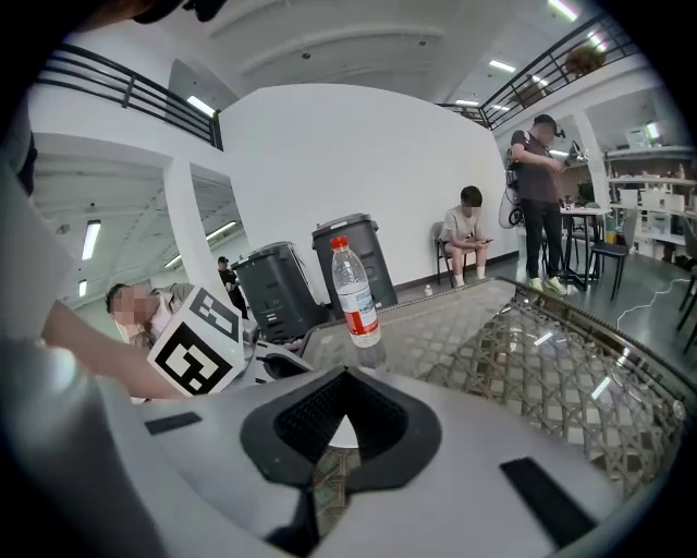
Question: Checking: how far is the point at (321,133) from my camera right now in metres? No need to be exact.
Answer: 1.6

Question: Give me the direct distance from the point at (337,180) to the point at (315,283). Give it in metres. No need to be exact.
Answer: 1.3

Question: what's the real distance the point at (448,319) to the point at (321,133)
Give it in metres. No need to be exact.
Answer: 2.3

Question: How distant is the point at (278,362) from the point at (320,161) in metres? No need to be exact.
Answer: 2.2

